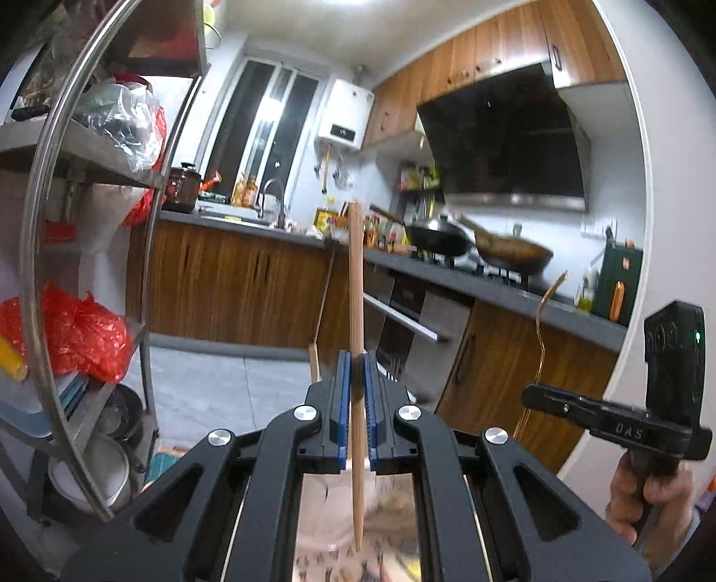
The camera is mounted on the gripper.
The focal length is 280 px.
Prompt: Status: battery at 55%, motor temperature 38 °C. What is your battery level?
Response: 55%

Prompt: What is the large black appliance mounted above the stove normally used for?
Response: Extracting smoke and cooking fumes

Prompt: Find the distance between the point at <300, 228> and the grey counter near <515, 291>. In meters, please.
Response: 1.52

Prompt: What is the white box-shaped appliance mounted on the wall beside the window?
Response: It looks like a water heater.

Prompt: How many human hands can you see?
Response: One hand

